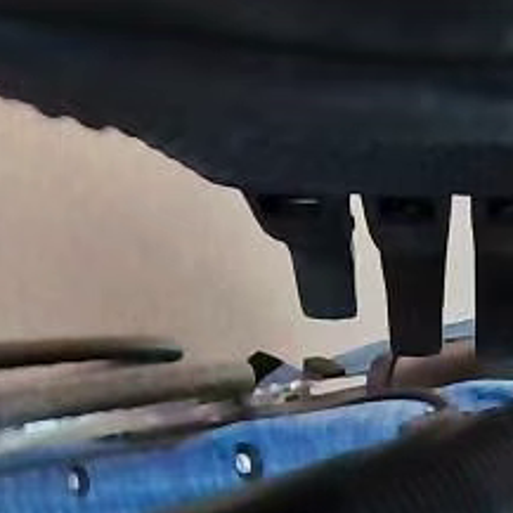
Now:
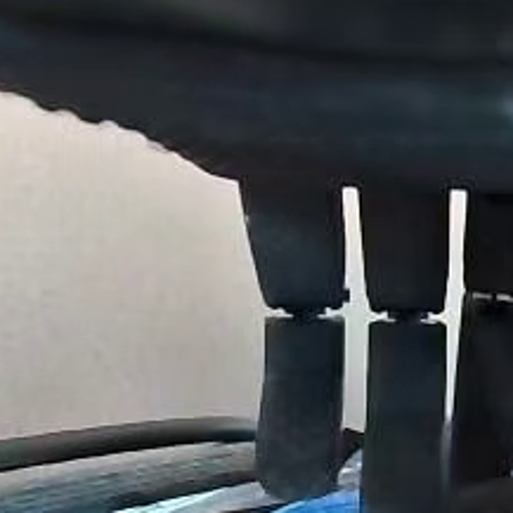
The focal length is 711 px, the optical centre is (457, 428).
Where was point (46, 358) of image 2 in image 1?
out of view
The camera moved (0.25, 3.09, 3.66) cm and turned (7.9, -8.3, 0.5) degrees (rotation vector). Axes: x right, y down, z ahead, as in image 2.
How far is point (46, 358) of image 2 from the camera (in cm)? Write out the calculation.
Match in image 1: out of view, so can't triangulate
Depth ≈ 72.7 cm
